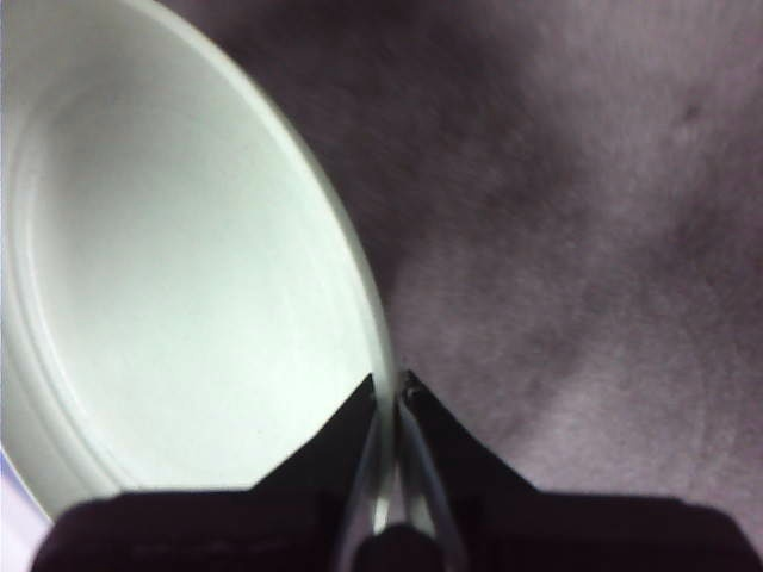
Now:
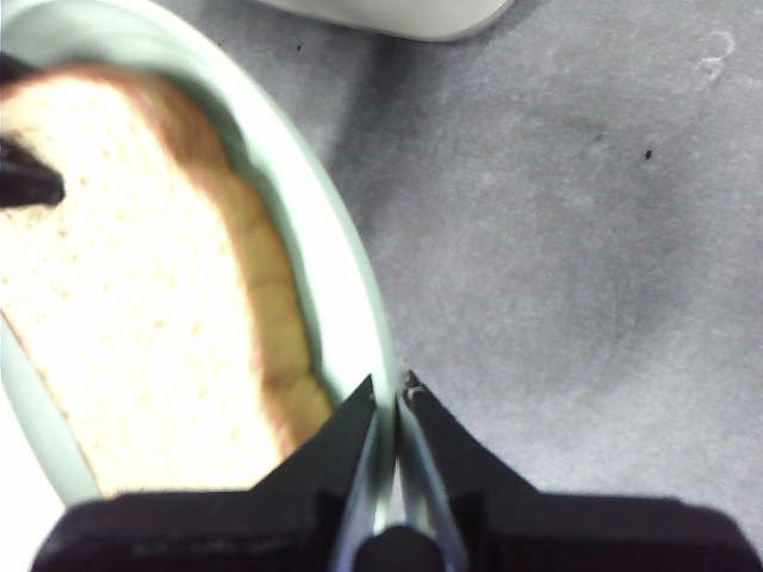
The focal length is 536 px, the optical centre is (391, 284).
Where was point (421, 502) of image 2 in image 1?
on the gripper
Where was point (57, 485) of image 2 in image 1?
out of view
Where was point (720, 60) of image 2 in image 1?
out of view
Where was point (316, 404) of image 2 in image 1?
out of view
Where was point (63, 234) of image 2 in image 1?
out of view
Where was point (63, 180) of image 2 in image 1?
out of view
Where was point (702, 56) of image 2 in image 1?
out of view
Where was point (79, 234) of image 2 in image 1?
out of view
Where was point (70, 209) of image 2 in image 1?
out of view
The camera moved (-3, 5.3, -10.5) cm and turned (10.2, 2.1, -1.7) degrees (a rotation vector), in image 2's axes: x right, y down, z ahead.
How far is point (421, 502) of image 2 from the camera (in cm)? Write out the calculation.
In image 1: it moves with the camera, so can't triangulate
Estimated depth ~ 9.3 cm
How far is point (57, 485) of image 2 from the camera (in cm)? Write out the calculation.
In image 1: out of view, so can't triangulate
Estimated depth ~ 19.4 cm
